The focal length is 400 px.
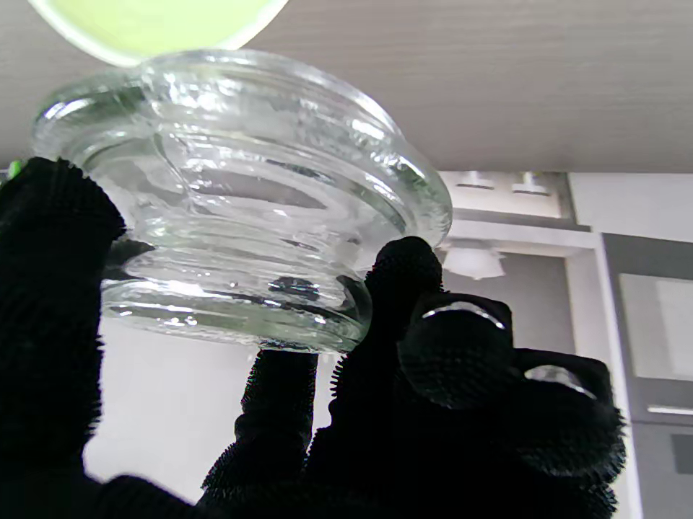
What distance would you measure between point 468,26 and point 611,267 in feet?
1.189

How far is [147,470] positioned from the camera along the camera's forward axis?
0.433 metres

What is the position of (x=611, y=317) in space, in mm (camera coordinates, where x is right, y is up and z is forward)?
(308, -68, 462)

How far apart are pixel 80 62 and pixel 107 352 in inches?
12.88

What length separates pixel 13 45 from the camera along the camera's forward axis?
1.022 feet

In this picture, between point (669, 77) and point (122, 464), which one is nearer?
point (669, 77)

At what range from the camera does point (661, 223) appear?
50.5cm

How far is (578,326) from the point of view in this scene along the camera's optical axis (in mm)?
456

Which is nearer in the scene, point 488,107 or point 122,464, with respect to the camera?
point 488,107

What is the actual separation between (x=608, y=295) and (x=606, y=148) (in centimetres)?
17.0

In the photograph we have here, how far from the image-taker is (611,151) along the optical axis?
1.446 feet

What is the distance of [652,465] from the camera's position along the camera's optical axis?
415 mm

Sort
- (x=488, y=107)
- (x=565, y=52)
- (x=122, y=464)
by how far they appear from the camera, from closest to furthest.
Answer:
(x=565, y=52) → (x=488, y=107) → (x=122, y=464)

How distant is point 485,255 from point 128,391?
459mm

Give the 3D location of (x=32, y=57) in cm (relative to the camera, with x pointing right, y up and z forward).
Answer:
(-26.2, 16.9, 32.6)

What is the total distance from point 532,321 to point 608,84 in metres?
0.251

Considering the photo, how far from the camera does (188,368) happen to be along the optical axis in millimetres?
463

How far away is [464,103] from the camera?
0.363 metres

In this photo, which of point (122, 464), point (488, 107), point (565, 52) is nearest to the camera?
point (565, 52)

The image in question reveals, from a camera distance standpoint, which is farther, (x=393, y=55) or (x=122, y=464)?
(x=122, y=464)

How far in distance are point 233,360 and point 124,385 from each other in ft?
0.453

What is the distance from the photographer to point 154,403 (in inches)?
17.89

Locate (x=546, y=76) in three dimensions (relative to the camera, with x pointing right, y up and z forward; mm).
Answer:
(156, 143, 317)
